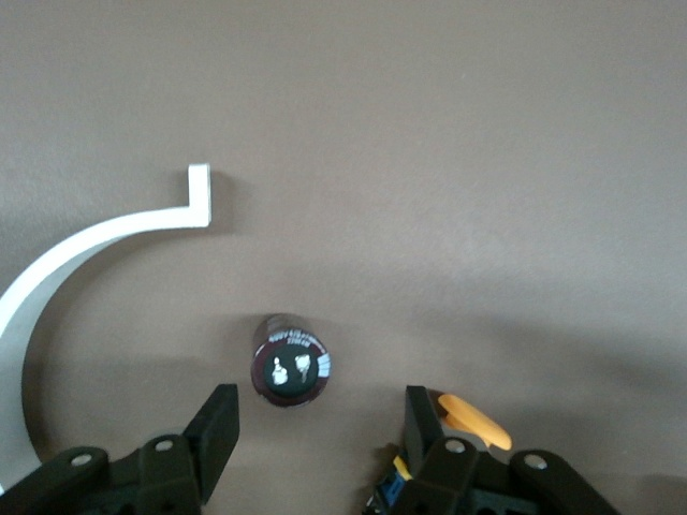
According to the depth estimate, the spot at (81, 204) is 17.9 centimeters from the camera.
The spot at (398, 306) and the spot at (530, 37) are 16.1 centimeters apart.
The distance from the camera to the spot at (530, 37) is 22.1 centimeters.
